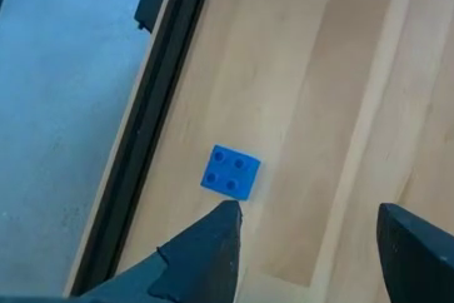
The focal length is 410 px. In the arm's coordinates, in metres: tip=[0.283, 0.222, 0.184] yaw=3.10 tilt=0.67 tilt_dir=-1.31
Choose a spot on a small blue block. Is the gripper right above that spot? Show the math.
Small blue block: at (230, 172)
Where the gripper would land: (351, 250)
Error right in the picture ≈ -0.081 m
Error up in the picture ≈ 0.056 m
Picture right, in the arm's axes = (cos(yaw), sin(yaw)) = (cos(3.10), sin(3.10)) = (-0.999, 0.042)
Picture up, in the arm's axes = (-sin(yaw), cos(yaw)) = (-0.042, -0.999)
Move = error right × picture right + error up × picture up = -0.081 × (-0.999, 0.042) + 0.056 × (-0.042, -0.999) = (0.079, -0.059) m
New position = tip + move = (0.283, 0.222) + (0.079, -0.059) = (0.362, 0.163) m
Length of the move = √(0.079² + (-0.059)²) = 0.099 m
Lined up (within 0.02 m)? 0.099 ≥ 0.02, so no
